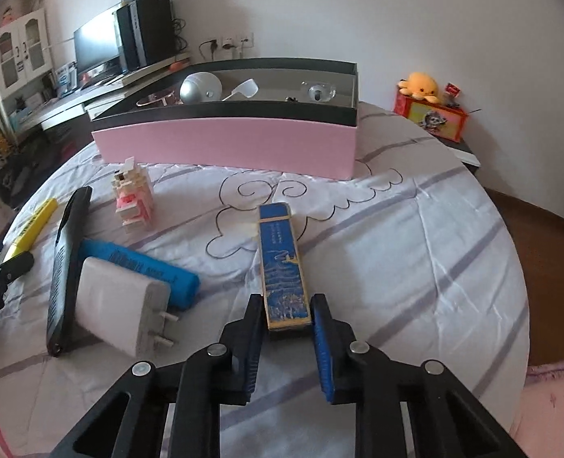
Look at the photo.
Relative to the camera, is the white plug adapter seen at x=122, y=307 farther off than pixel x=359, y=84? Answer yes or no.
no
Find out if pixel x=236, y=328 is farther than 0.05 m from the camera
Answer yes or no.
yes
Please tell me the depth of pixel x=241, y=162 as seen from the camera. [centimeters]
Approximately 20.1 cm.
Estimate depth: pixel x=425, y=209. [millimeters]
That's 161 mm.
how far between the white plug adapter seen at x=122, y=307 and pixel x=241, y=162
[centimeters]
Looks like 14.5 cm.
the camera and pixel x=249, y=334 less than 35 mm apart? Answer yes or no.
no
